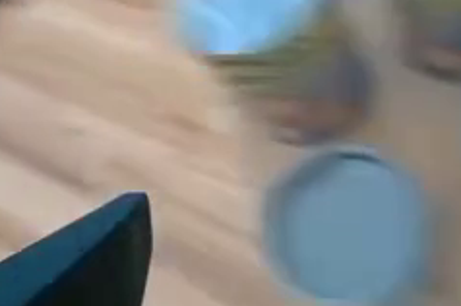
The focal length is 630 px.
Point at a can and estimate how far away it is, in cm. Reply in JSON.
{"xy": [258, 20], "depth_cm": 25.2}
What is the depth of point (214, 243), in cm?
48.9
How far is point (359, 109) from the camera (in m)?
0.327
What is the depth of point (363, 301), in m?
0.236
